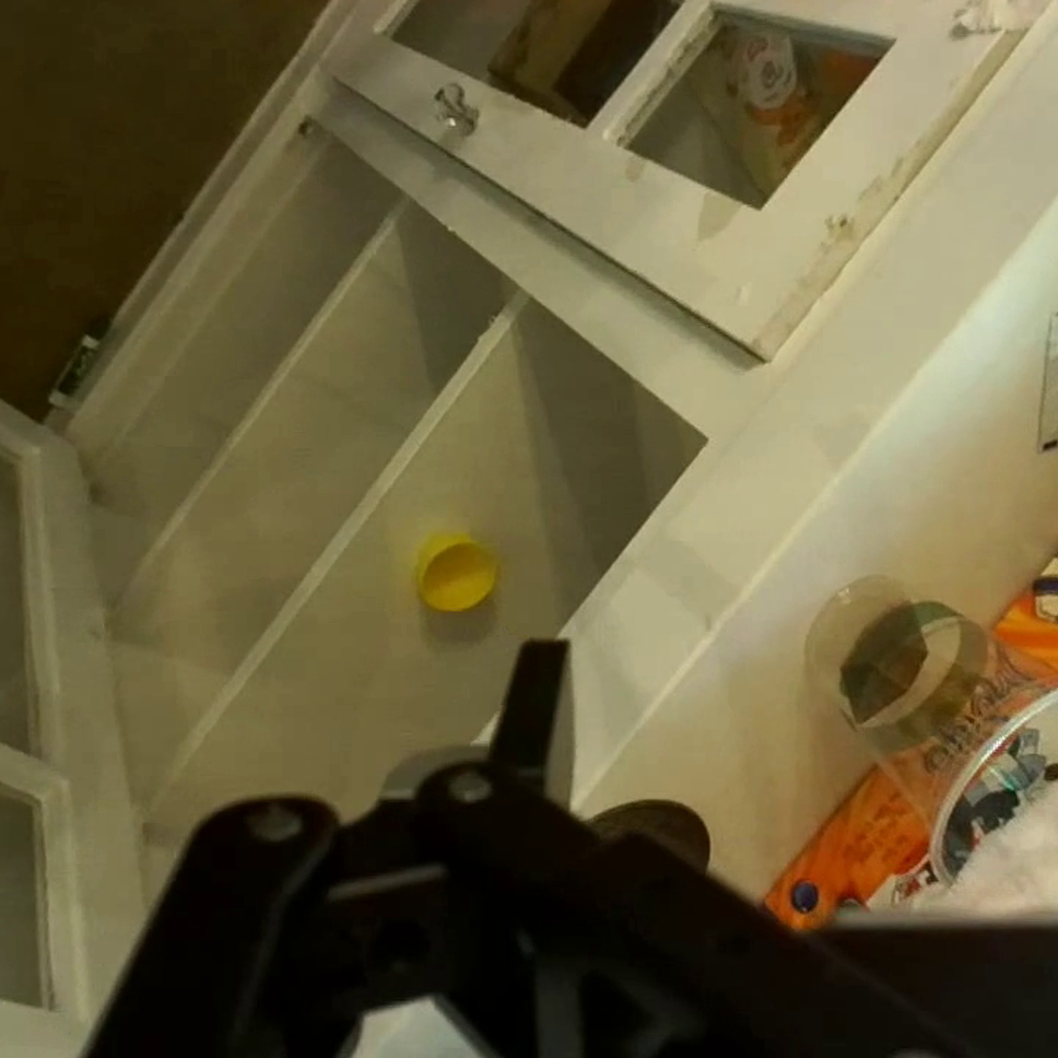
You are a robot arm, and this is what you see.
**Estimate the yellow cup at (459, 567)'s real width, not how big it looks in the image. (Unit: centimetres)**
6.0 cm or so.

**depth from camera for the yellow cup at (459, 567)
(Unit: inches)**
Roughly 31.1 in from the viewpoint.

